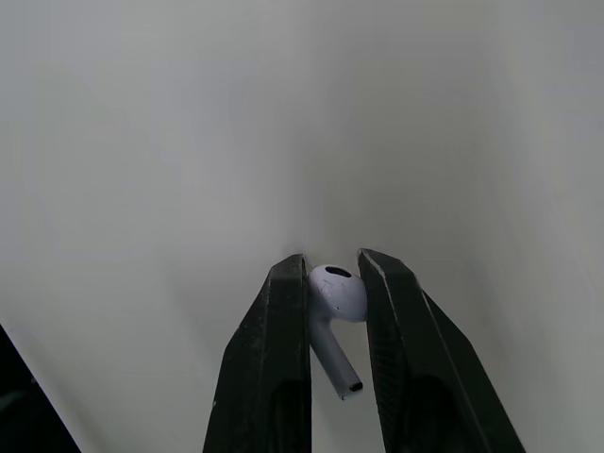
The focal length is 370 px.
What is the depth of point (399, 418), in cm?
6.5
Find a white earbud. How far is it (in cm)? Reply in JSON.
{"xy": [336, 300], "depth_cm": 8.5}
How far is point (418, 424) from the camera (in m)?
0.06
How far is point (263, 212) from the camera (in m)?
0.10
